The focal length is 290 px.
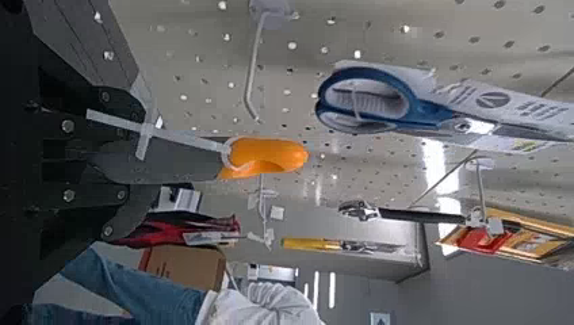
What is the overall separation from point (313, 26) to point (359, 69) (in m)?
0.097

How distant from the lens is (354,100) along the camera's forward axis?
0.619 feet

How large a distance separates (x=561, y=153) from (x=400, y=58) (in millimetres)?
260

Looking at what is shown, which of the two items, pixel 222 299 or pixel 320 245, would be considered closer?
pixel 320 245

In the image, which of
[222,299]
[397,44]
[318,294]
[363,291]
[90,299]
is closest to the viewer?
[397,44]

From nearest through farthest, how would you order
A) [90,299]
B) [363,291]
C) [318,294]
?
[90,299]
[363,291]
[318,294]

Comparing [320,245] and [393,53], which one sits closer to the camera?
[393,53]

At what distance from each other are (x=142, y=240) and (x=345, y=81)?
440 millimetres

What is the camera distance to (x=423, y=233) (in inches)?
116.07

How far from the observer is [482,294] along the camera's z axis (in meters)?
2.086

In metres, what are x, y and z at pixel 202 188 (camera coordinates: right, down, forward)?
(-0.160, 0.042, 0.543)

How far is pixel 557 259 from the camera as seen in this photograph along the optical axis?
0.605 metres

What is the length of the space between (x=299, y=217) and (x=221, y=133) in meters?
2.394

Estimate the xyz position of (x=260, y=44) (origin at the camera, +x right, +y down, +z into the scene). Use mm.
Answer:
(-25, -108, 259)

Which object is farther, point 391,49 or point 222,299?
point 222,299

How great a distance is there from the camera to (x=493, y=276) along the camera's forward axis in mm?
2024

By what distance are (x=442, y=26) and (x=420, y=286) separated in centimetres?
322.1

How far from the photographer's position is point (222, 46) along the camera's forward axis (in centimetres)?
26.5

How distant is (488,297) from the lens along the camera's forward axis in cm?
202.4

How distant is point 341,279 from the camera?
3845 millimetres

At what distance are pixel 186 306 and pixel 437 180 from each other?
3.806 ft

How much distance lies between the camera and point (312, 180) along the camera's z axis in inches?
18.78

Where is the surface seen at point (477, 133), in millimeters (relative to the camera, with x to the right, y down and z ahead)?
(134, -23, 208)
